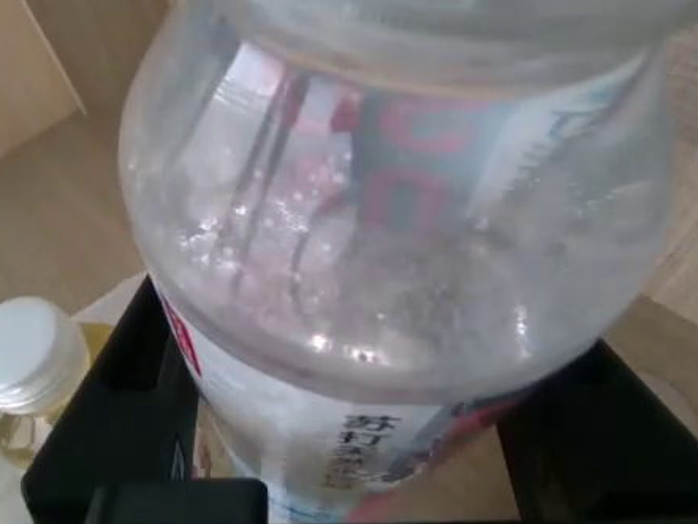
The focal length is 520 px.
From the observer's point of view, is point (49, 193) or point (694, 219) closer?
point (694, 219)

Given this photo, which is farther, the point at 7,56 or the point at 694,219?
the point at 7,56

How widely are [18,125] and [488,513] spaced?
55.4cm

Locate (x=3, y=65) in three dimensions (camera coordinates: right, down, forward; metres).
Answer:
(-0.338, -0.194, 0.468)

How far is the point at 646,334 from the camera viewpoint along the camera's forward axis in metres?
0.375

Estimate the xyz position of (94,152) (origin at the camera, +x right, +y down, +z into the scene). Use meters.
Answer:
(-0.272, -0.117, 0.524)

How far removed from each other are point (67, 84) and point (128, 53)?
7.4 cm

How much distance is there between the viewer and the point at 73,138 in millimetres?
542

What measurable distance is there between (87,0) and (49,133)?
149mm

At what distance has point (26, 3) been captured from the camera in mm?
441

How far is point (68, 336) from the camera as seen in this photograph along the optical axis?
6.97 inches

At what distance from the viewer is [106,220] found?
459mm

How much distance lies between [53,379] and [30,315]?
2.4 centimetres

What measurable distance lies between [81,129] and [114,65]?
0.081 meters

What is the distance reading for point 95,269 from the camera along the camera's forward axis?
42.2cm

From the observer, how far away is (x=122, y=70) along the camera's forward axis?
0.538 metres

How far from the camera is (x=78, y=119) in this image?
0.547m

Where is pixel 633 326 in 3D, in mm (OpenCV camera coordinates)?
(192, 44, 377)

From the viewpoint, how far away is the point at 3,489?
0.249m

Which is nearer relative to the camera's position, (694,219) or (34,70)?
(694,219)

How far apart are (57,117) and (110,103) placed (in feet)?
0.194
